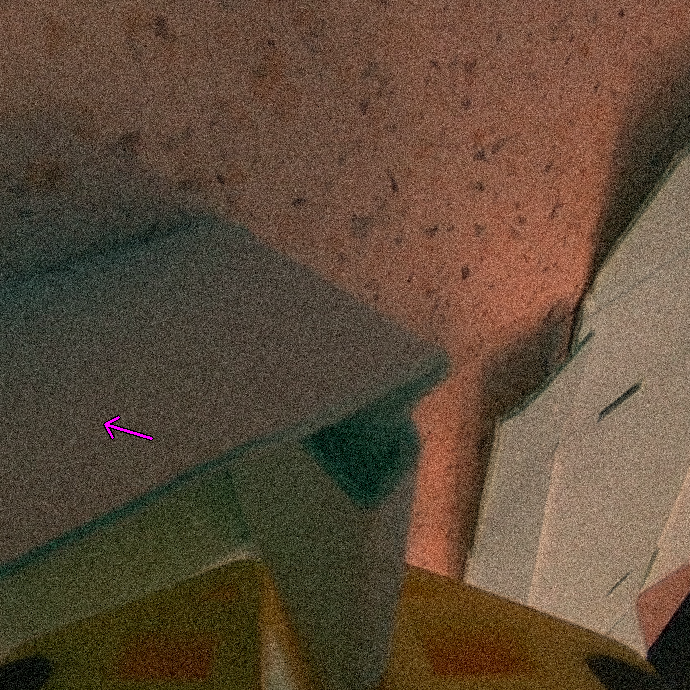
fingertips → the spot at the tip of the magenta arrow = 2 inches.
